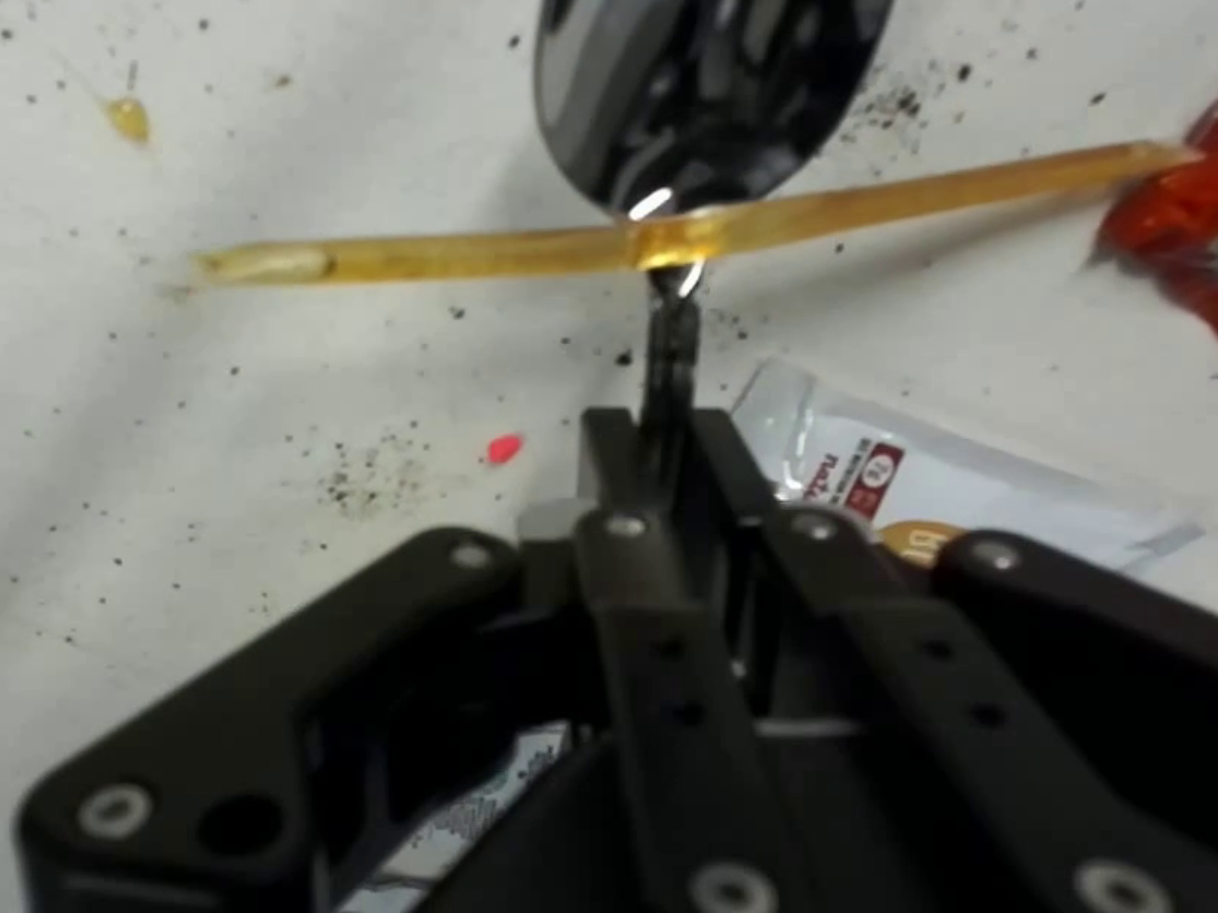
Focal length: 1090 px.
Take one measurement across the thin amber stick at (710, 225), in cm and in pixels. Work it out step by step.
Physical size ~ 15.9 cm
Endpoints: (218, 282), (1135, 177)
Size in the image = sqrt((1135 - 218)**2 + (282 - 177)**2) = 923 px
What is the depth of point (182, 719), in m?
0.094
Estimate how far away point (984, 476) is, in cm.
21.2
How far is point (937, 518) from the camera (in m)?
0.214
